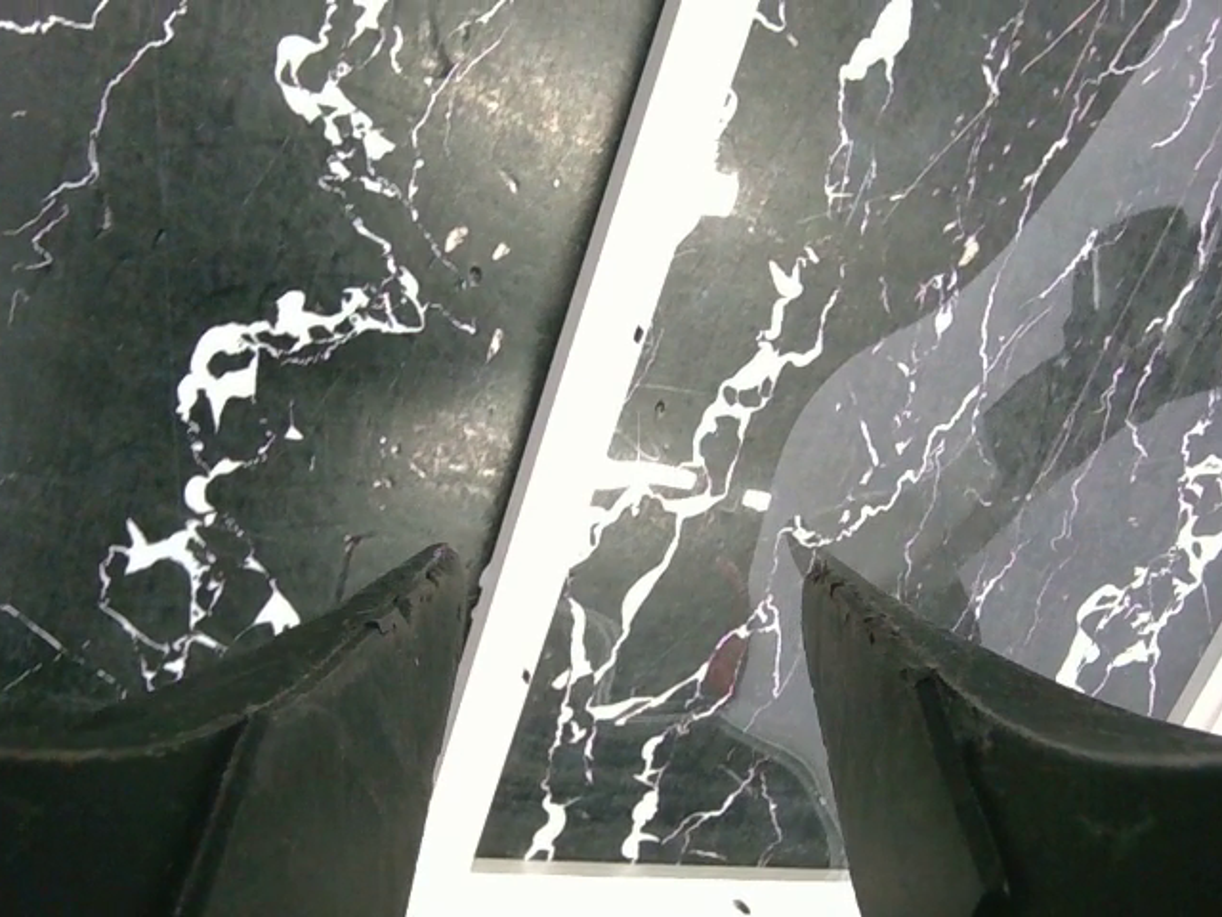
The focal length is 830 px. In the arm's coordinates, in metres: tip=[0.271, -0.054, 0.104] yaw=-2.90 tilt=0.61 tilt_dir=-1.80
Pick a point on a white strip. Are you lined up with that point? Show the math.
White strip: at (673, 134)
Going straight down, the gripper lands at: (540, 431)
Error right in the picture ≈ 0.036 m
Error up in the picture ≈ 0.076 m
Picture right, in the arm's axes = (cos(yaw), sin(yaw)) = (cos(-2.90), sin(-2.90)) = (-0.971, -0.239)
Picture up, in the arm's axes = (-sin(yaw), cos(yaw)) = (0.239, -0.971)
Move = error right * picture right + error up * picture up = 0.036 * (-0.971, -0.239) + 0.076 * (0.239, -0.971) = (-0.017, -0.082) m
Target = tip + move = (0.271, -0.054) + (-0.017, -0.082) = (0.254, -0.136) m
Length of the move = sqrt((-0.017)^2 + (-0.082)^2) = 0.084 m
Lined up (within 0.02 m)? 0.084 >= 0.02, so no
